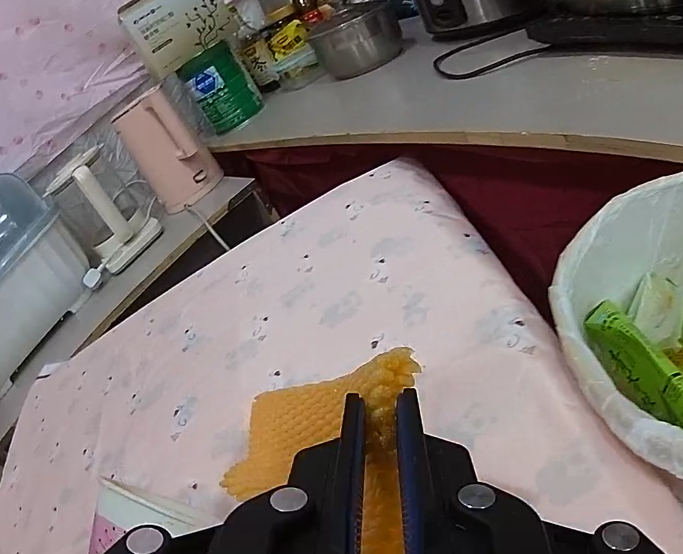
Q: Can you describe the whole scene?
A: A black two-fingered gripper is over a piece of textured orange material on a table covered with a pale pink patterned cloth. Behind the table are grey counters with a pink kettle, a green can, bottles and a metal pot. On the right is a bin with a white liner and some green packaging inside.
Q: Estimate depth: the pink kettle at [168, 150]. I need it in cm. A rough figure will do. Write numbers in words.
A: eighty-three centimetres
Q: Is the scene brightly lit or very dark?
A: Fairly bright and evenly lit
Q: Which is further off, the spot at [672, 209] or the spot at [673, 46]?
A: the spot at [673, 46]
